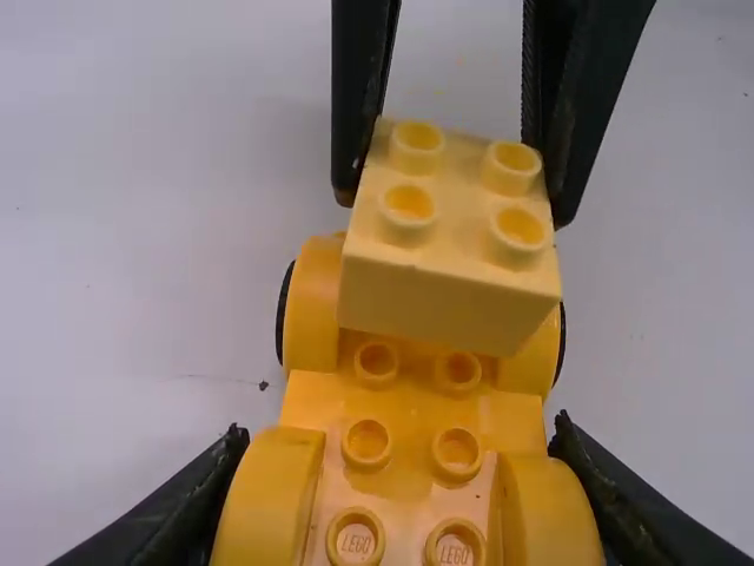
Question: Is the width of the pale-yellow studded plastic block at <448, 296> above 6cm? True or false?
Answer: false

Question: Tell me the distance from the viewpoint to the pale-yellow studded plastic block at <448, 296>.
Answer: 70mm

